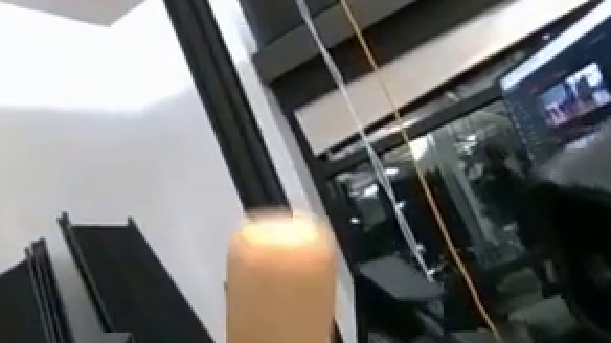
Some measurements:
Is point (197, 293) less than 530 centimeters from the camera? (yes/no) Yes.
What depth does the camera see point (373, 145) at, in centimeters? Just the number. 413.9
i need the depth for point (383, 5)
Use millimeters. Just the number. 3961
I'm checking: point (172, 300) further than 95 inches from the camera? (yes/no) Yes.
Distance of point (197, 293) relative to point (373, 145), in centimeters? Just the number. 141.3
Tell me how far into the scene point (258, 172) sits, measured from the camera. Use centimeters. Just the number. 67.1
